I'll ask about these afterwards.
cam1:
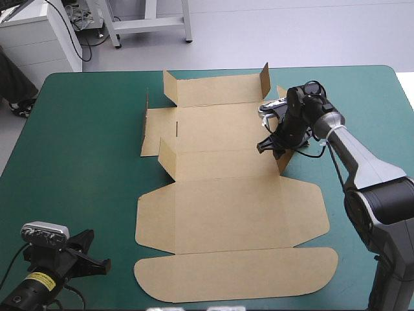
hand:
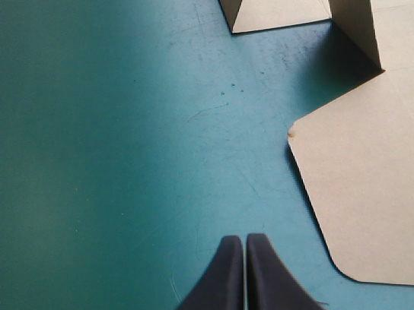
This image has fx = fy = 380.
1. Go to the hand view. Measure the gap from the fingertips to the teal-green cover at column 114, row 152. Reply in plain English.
Around 20.0 cm to the teal-green cover at column 114, row 152.
